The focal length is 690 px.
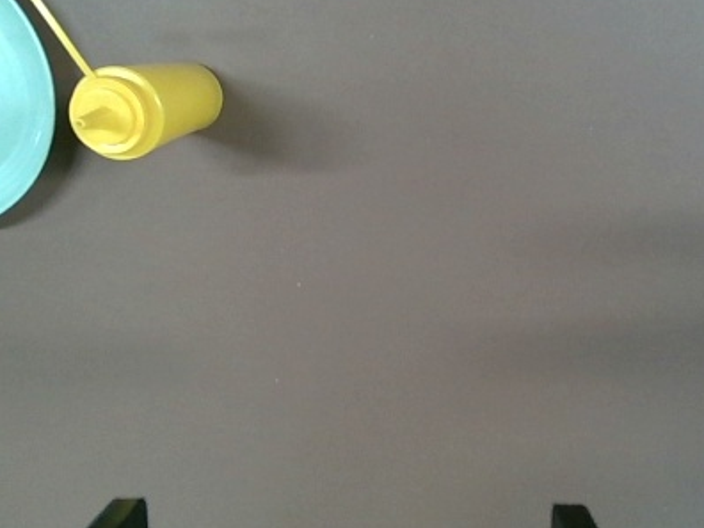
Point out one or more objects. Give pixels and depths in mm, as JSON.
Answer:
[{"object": "bottle", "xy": [148, 109], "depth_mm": 360}]

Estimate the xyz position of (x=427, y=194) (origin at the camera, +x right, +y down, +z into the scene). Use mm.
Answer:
(56, -51, 501)

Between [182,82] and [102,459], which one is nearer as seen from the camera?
[182,82]

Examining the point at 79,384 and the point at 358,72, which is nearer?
the point at 358,72

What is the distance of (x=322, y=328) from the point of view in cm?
53.8

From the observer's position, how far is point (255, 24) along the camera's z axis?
47.5 cm

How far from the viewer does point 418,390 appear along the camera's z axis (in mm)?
549

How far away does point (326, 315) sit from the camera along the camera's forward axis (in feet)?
1.754

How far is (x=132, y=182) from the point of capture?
1.687 feet

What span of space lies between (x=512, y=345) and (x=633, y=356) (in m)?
0.097

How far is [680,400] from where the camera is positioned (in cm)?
53.6

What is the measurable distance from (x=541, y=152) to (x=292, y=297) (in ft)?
0.705

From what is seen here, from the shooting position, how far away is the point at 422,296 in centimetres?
52.5

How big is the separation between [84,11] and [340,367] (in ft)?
1.031

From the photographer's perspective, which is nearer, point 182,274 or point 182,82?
point 182,82

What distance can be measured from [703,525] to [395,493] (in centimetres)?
26.8

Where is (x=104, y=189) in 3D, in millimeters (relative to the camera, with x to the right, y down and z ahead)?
(-181, -55, 517)

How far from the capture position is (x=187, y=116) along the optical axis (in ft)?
1.364
